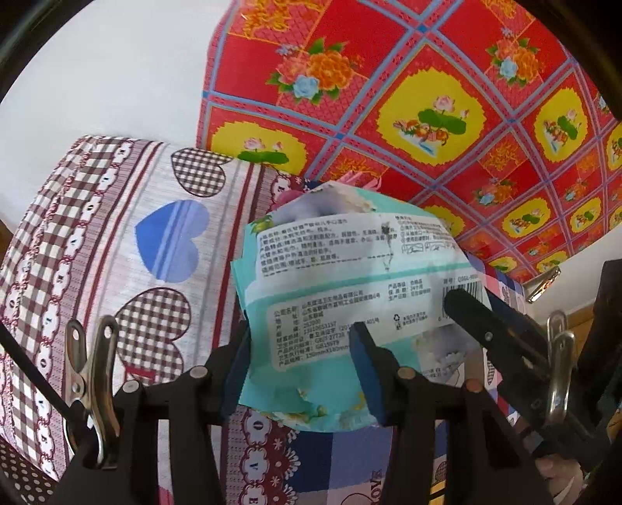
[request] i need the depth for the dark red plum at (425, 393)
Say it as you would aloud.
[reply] Not found
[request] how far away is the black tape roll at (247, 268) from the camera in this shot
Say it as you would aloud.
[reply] No black tape roll in this image
[request] distance camera the spot at pixel (400, 185)
Say it as you would aloud.
[reply] Twenty-eight centimetres
[request] Checking: how far is the crumpled teal-and-white plastic wet-wipe packet at (342, 296) from my camera right now? Say it as you would aloud.
[reply] Thirteen centimetres
